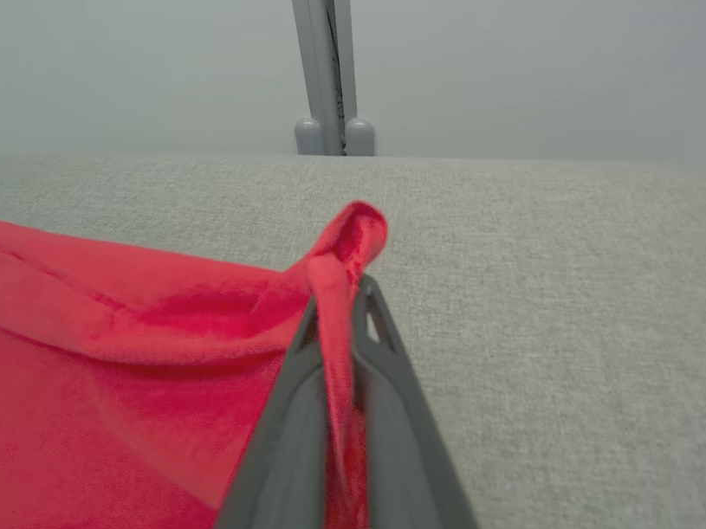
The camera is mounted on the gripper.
| closer to viewer pixel x=139, y=204 vs pixel x=631, y=267 | pixel x=631, y=267 |
| est. distance pixel x=86, y=45 to pixel x=596, y=359 | 664 mm |
| measured distance pixel x=139, y=204 to pixel x=631, y=267 | 277 mm |
| camera range to pixel x=243, y=68 | 527 mm |
| pixel x=596, y=359 depth estimate | 167 mm |
